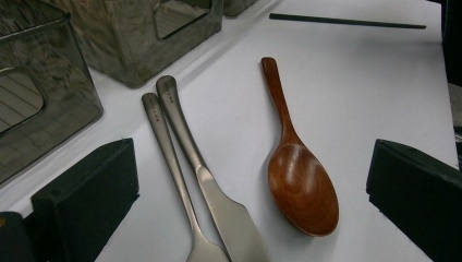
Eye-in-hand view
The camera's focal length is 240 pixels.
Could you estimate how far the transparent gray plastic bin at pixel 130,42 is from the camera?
around 18.0 cm

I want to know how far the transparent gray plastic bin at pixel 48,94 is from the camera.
around 14.2 cm

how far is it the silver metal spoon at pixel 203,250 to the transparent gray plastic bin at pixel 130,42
around 15.6 cm

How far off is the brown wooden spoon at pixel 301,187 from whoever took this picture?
around 14.8 cm

